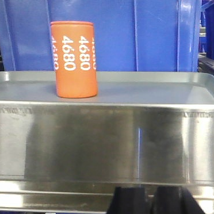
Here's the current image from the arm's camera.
[INFO] farther one between the shelf rail at (x=148, y=141) and the orange capacitor at (x=73, y=59): the orange capacitor
[INFO] width (the orange capacitor at (x=73, y=59)): 4.5 cm
[INFO] the orange capacitor at (x=73, y=59) size along longest axis: 8.2 cm
[INFO] the shallow silver tray at (x=153, y=86) distance from viewpoint: 41.6 cm
